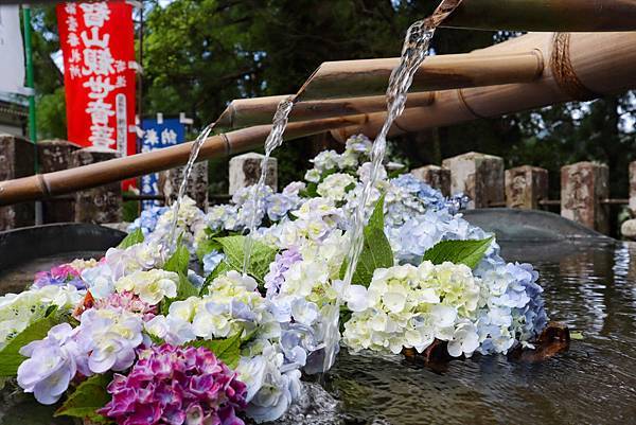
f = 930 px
How far from the camera would you say the water stream located at column 377, row 156 is?
1) 510.4 cm
2) 239.1 cm
3) 1089.8 cm
4) 112.0 cm
=> 4) 112.0 cm
Can you tell how far the white flower cluster located at column 416, row 310 is from the camera?
1) 483.8 cm
2) 230.6 cm
3) 52.4 cm
4) 109.9 cm
=> 4) 109.9 cm
Determine whether the spot at pixel column 192, row 314 is positioned farther from the camera than the green leaf located at column 372, row 249.
1) No
2) Yes
=> 1) No
From the camera, how far is the bamboo pipe located at column 424, row 77?
1) 49.8 cm
2) 109.2 cm
3) 239.3 cm
4) 524.6 cm
=> 2) 109.2 cm
What's the camera depth reading for the spot at pixel column 373, row 249?
1) 117.9 cm
2) 198.5 cm
=> 1) 117.9 cm
